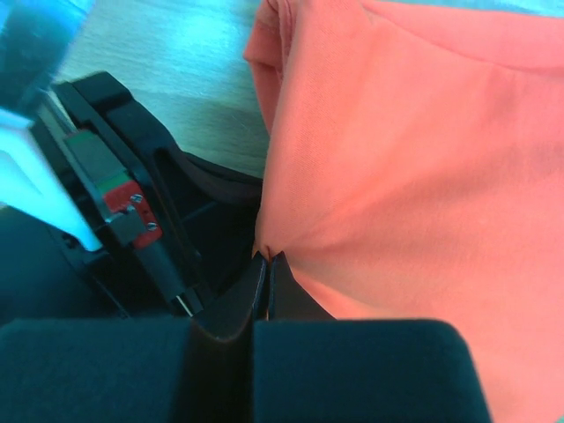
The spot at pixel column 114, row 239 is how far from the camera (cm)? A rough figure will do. Its depth is about 8 centimeters.
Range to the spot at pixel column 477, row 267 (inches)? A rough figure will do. The spot at pixel column 477, row 267 sits about 7 inches away.
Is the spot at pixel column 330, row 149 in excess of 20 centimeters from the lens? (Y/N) N
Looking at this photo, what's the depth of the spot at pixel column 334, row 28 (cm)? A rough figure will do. Roughly 13 centimeters.
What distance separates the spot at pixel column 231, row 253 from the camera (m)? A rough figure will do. I'd say 0.15 meters.
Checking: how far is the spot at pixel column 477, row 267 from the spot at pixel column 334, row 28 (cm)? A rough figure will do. roughly 13 centimeters
